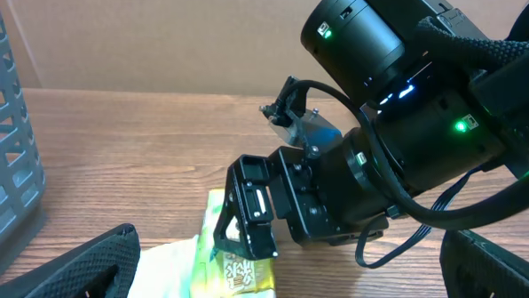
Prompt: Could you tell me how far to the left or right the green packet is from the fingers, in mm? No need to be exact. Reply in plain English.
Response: 40 mm to the left.

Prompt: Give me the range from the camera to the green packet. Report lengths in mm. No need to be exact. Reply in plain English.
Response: Estimated at 205 mm.

